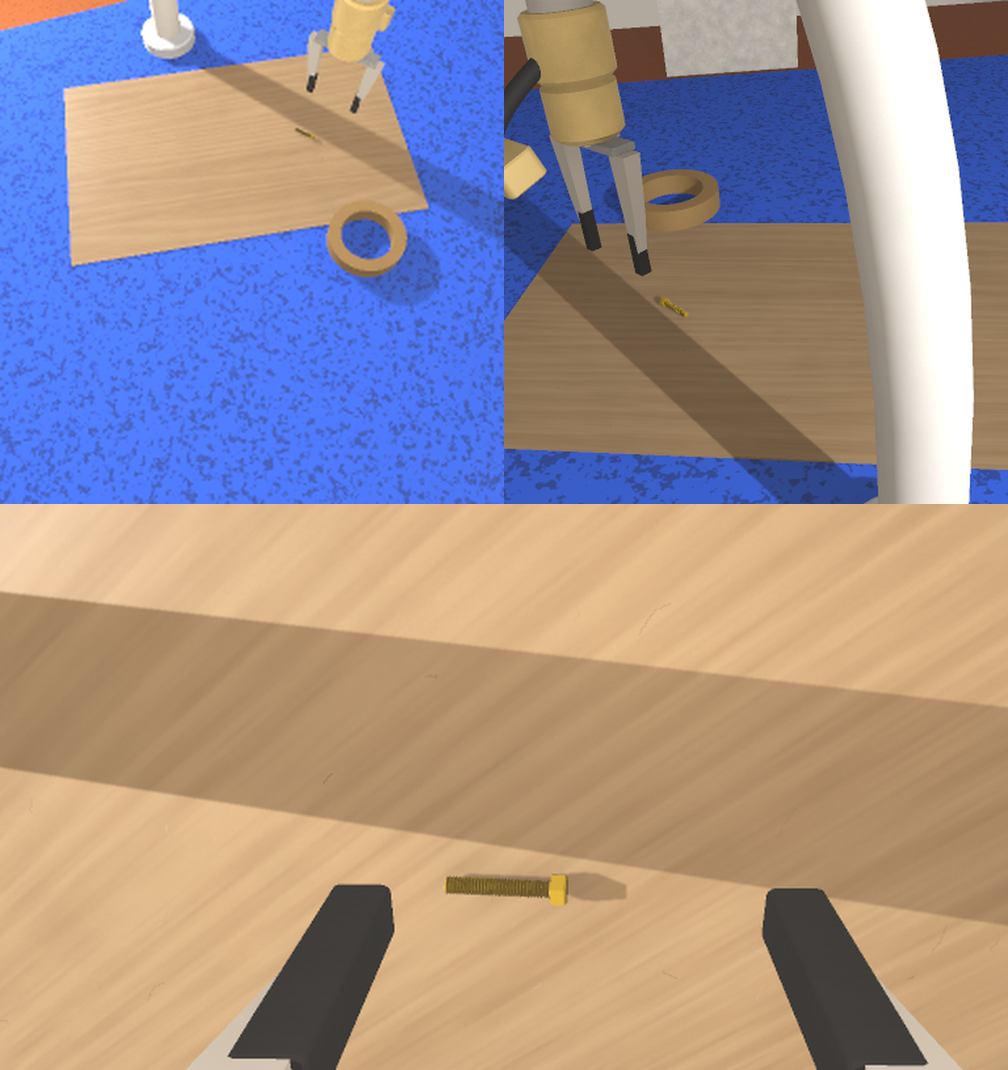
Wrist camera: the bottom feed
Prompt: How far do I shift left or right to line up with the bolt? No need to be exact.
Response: Left: 2 cm

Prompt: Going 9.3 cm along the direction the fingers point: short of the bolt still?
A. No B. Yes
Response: A

